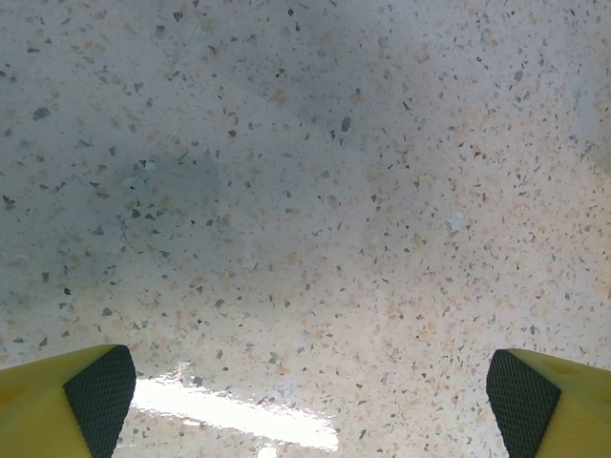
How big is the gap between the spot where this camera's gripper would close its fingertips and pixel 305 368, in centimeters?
5.2

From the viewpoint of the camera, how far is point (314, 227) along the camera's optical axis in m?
0.14

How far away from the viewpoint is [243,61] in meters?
0.12

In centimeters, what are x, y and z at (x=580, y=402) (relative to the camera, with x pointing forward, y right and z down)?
(6.4, 4.8, 3.0)

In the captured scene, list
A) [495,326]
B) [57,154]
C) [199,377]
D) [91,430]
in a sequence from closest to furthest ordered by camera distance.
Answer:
[91,430]
[57,154]
[199,377]
[495,326]

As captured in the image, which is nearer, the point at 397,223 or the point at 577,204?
the point at 397,223

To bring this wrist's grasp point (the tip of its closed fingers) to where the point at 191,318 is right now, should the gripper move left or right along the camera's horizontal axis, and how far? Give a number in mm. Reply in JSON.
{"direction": "left", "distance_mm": 40}

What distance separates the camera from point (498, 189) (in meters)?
0.16

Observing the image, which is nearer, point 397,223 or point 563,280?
point 397,223

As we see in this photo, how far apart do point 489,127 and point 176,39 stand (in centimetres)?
12.6

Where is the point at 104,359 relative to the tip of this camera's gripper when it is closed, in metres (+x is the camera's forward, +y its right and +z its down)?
(-0.011, -0.046, -0.005)

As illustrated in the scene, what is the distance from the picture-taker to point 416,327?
6.14 inches

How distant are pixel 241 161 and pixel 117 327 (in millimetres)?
67

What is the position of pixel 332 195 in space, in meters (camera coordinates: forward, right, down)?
(0.137, 0.010, -0.012)

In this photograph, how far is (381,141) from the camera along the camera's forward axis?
141mm

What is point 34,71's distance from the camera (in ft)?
0.34

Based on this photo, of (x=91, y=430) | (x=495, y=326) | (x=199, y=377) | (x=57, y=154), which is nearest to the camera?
(x=91, y=430)

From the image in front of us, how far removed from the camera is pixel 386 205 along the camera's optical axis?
0.14 meters

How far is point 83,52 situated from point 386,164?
0.10m

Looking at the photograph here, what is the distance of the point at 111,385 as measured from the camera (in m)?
0.09

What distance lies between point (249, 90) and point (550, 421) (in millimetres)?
118

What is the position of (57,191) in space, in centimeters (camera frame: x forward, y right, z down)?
(10.8, -7.3, -1.1)

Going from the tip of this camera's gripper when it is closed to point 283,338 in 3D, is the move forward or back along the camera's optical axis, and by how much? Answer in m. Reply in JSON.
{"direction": "forward", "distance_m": 0.044}

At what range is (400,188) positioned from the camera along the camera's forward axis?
0.479 ft

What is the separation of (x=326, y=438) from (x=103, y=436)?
92 millimetres

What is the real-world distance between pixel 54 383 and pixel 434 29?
0.16m

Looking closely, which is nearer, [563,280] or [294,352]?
[294,352]
